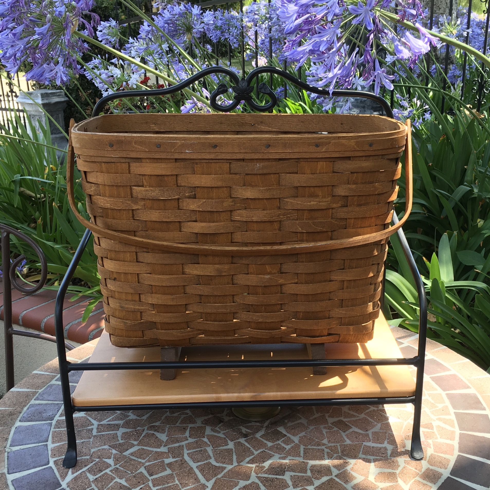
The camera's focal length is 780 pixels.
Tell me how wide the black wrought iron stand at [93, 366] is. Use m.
0.441 m
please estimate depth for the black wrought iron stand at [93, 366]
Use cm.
99.5 cm
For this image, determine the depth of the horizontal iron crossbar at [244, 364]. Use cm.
99.6 cm
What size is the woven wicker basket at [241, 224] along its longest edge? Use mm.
394 mm
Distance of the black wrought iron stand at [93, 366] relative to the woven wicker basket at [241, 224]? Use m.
0.265 m
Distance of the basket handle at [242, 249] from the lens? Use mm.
942 mm
